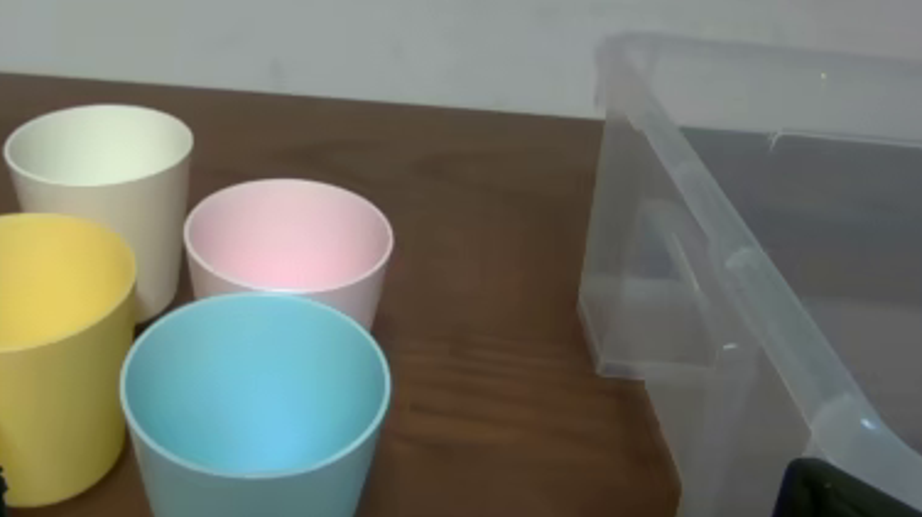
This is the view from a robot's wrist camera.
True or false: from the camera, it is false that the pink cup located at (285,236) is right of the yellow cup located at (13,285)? false
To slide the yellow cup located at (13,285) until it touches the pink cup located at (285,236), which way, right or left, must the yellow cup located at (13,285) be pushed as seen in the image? right
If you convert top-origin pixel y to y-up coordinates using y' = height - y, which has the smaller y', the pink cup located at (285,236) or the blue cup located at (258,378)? the blue cup
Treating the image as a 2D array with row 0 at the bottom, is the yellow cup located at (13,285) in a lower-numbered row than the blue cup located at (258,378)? no
